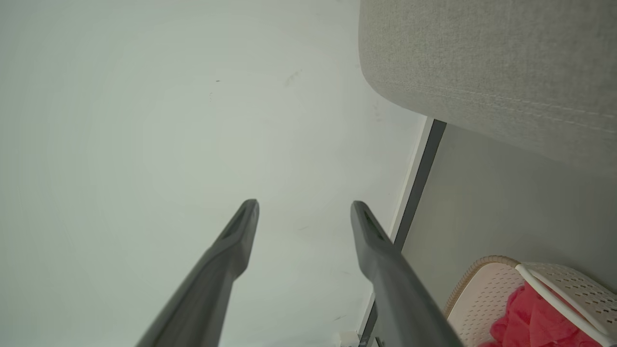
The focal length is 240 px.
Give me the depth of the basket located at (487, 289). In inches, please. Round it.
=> It's about 16in away.
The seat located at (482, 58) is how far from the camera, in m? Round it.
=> About 0.16m.
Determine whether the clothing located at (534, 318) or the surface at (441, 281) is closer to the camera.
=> the clothing located at (534, 318)
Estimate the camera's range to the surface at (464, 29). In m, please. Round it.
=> Its depth is about 0.17m.
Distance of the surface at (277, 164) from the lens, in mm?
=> It's roughly 633mm from the lens.
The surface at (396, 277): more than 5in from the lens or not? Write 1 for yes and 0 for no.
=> 0
